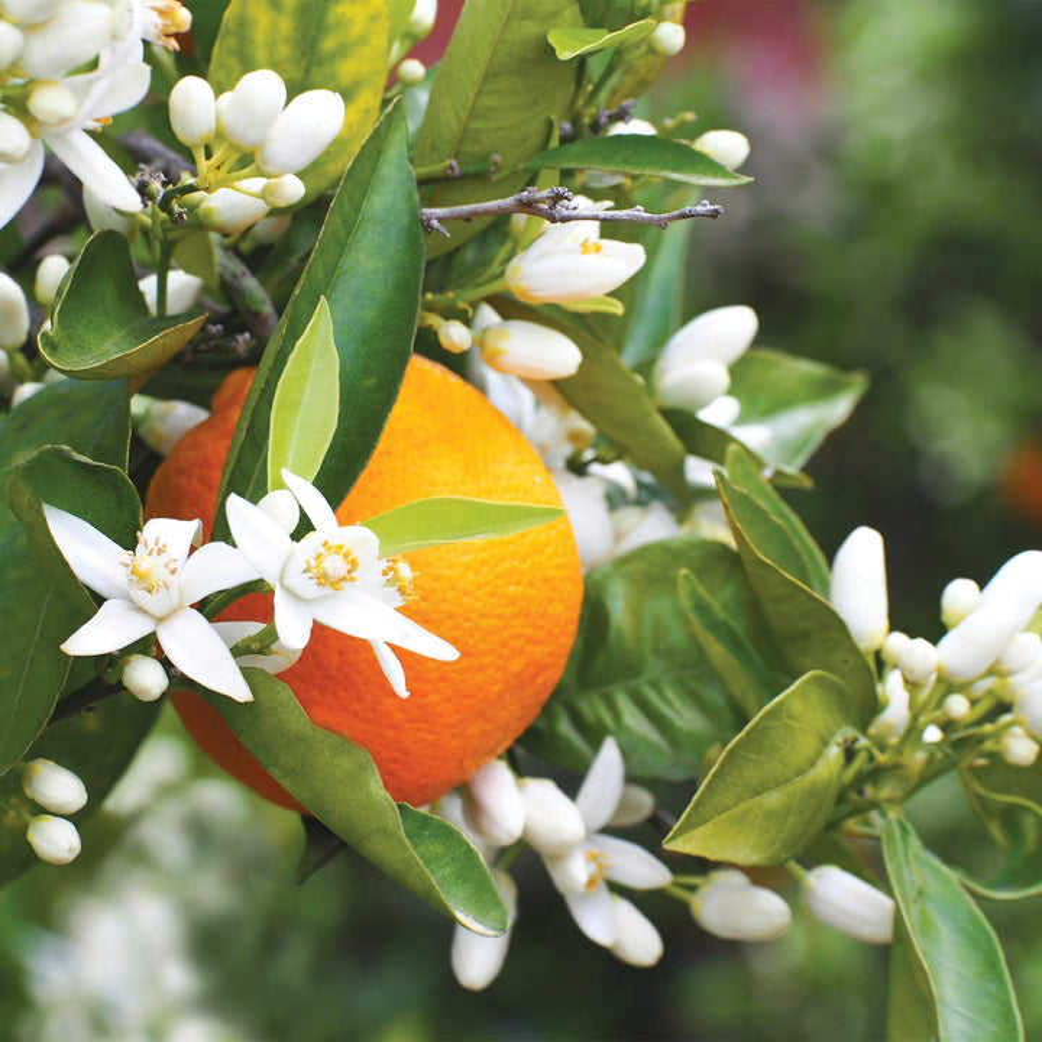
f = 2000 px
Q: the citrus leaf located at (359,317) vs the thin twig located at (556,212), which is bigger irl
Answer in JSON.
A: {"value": "citrus leaf"}
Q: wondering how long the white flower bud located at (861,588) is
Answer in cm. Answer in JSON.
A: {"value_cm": 2.2}
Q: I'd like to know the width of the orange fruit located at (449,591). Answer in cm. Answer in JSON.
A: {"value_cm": 7.3}
